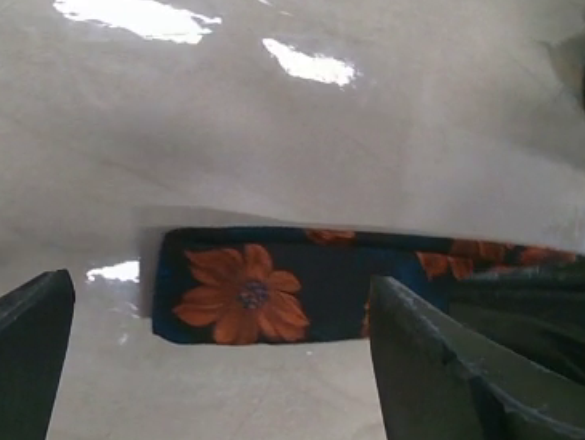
<question>Could you estimate how far point (375, 228) is from the camera in cm? No need to be exact.</question>
<answer>About 24 cm from the camera.</answer>
<question>Point (156, 296) is how far from point (375, 228) in cm? No need to be exact.</question>
<answer>Close to 9 cm.</answer>
<question>Is point (523, 421) in front of point (260, 427), as seen from the camera?</question>
<answer>yes</answer>
<question>What's nearer the camera in this picture, point (321, 249) or point (16, 336)?</question>
<answer>That would be point (16, 336).</answer>
<question>Kindly provide the distance between point (321, 249) and point (16, 336). Answer in cm. No need to be exact.</question>
<answer>Close to 12 cm.</answer>
